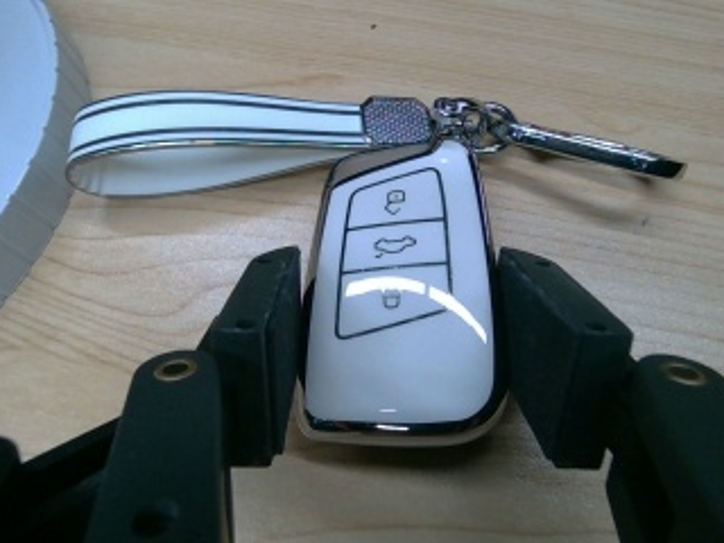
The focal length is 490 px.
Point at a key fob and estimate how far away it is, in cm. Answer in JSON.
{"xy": [401, 378], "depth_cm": 7.8}
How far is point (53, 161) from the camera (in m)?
0.123
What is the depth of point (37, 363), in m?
0.111
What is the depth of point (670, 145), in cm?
12.9
